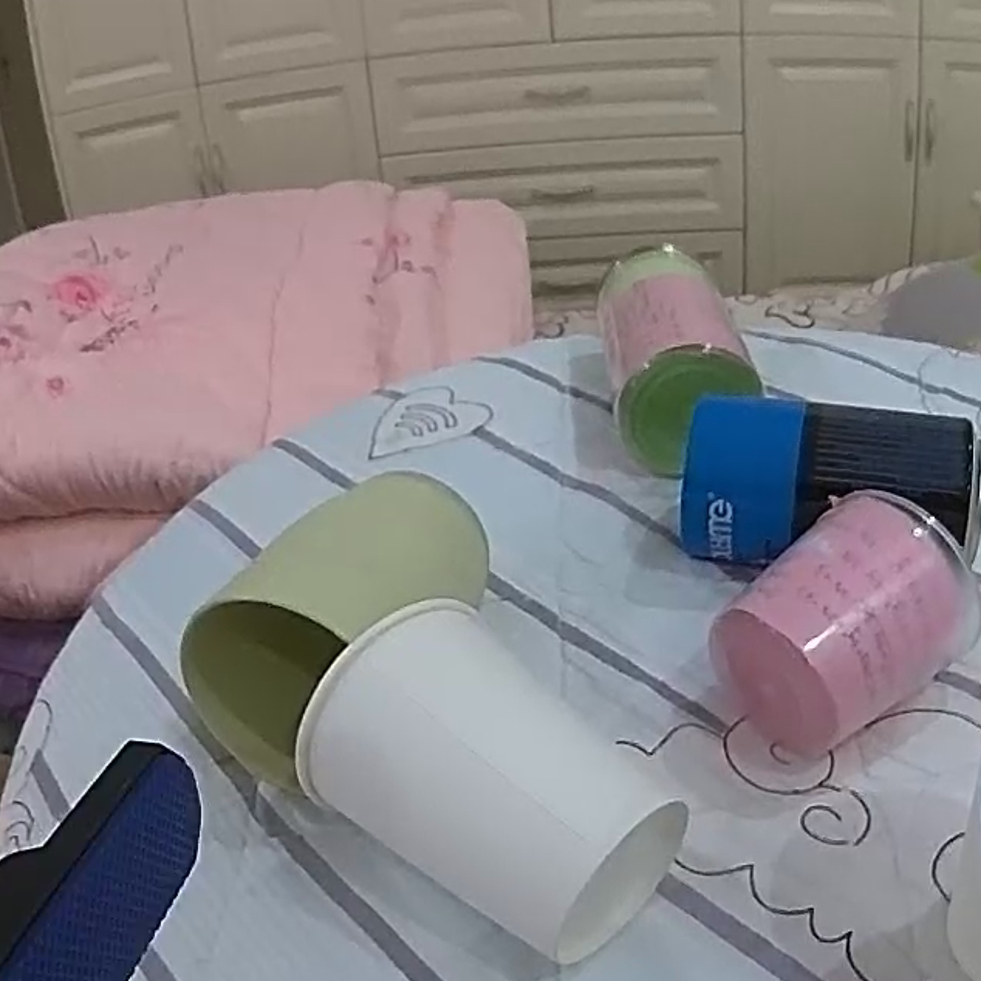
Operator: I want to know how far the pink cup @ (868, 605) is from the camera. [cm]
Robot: about 27.1 centimeters
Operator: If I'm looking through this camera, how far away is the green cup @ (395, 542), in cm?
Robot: about 29.1 centimeters
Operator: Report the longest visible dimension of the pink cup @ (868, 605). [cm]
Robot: about 8.4 centimeters
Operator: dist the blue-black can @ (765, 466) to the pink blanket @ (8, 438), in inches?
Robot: about 31.1 inches
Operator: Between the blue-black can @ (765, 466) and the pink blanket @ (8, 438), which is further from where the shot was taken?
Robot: the pink blanket
